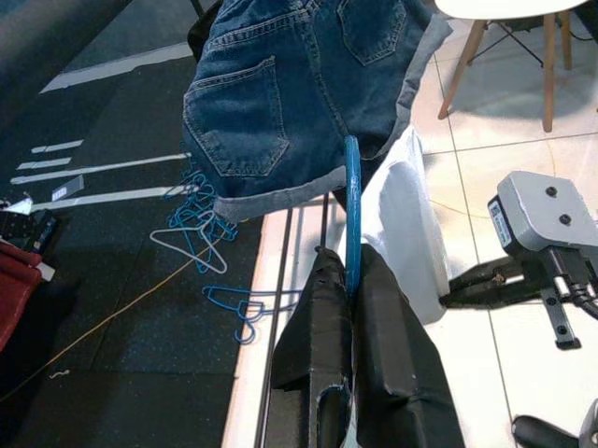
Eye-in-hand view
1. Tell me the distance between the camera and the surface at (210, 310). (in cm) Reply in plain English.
Somewhere near 111.4 cm.
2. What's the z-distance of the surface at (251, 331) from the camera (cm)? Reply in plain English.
104.6 cm or so.
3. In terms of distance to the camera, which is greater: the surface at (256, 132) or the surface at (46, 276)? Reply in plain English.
Looks like the surface at (46, 276).
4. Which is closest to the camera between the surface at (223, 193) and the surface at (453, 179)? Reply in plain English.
The surface at (223, 193) is closer to the camera.
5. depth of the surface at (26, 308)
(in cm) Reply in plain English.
127.1 cm.
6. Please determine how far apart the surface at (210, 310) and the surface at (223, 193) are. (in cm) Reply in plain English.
Roughly 71.6 cm in a straight line.
